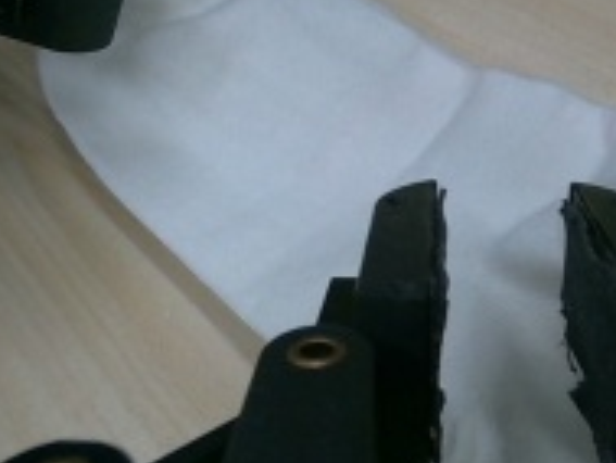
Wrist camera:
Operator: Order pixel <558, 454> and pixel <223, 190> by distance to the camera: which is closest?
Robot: pixel <558, 454>
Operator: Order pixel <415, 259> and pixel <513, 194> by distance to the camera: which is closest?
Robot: pixel <415, 259>
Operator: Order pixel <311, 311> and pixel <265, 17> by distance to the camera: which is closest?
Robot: pixel <311, 311>
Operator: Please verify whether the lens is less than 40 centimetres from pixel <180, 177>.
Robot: yes
